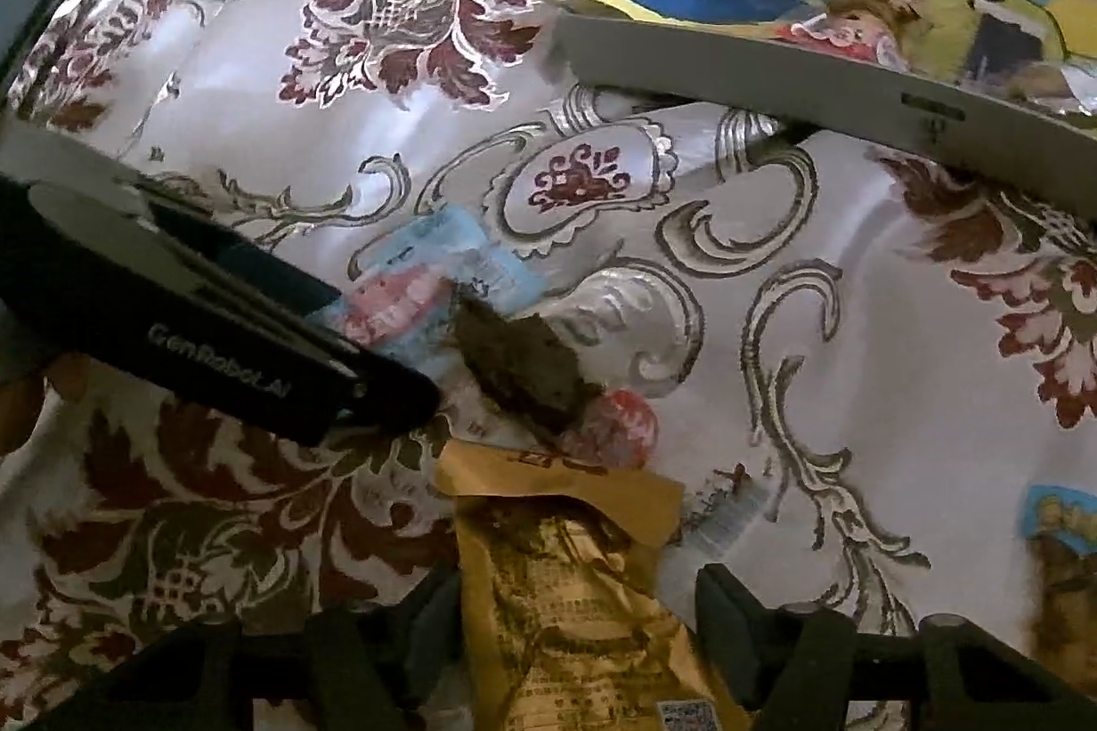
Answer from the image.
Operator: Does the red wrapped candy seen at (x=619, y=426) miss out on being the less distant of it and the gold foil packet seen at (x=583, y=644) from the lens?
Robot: yes
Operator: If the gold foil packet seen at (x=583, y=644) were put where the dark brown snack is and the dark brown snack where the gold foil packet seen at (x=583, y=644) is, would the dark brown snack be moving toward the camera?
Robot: yes
